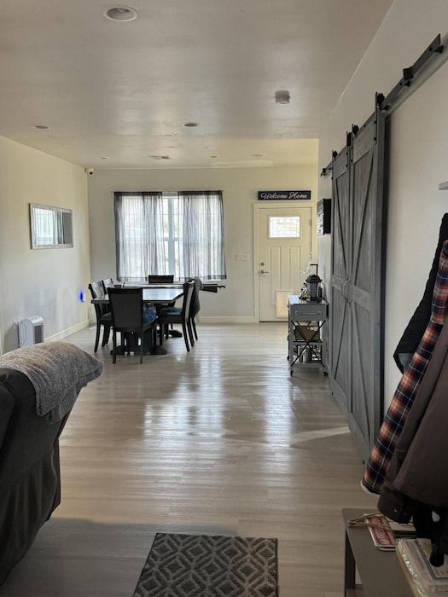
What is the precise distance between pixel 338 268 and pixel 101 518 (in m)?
2.97

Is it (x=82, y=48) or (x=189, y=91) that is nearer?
(x=82, y=48)

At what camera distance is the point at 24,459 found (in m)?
2.07

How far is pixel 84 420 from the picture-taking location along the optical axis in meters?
4.24

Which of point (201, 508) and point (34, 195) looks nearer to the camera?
point (201, 508)

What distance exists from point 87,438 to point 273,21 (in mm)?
3278

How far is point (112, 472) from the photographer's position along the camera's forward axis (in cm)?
325

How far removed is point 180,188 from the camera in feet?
29.5

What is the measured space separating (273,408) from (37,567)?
2.52 metres

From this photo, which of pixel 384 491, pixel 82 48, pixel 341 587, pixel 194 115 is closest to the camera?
pixel 384 491

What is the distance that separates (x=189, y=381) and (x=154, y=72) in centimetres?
314

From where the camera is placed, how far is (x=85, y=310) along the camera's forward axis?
8981 mm

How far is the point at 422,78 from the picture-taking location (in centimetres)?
226

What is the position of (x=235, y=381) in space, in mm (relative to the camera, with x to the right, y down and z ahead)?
(124, 918, 5341)

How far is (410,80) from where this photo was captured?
235 cm

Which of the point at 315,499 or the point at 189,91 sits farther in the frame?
the point at 189,91

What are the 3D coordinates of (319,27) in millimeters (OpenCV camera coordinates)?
(621, -1759, 3080)

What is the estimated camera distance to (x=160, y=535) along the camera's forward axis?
2546 millimetres

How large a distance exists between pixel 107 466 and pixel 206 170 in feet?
21.7

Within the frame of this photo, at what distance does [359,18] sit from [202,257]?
20.6 feet

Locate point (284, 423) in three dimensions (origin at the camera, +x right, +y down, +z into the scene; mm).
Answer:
(513, 1055, 4079)

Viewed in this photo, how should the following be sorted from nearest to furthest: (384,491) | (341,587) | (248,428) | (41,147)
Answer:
(384,491)
(341,587)
(248,428)
(41,147)

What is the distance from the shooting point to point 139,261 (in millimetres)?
9087
